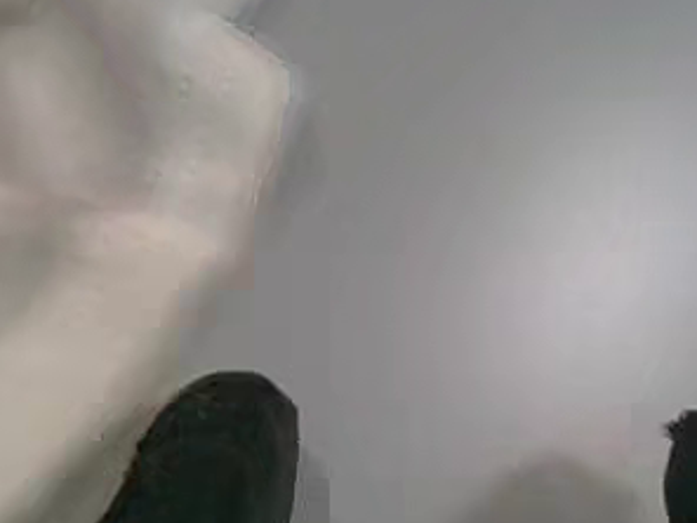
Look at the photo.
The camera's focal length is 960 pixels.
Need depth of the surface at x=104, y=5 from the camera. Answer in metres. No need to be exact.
0.13 m
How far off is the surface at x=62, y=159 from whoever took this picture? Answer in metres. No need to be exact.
0.12 m
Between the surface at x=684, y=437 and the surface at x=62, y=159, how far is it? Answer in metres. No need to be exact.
0.08 m
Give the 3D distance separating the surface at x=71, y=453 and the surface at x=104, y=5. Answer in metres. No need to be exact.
0.06 m
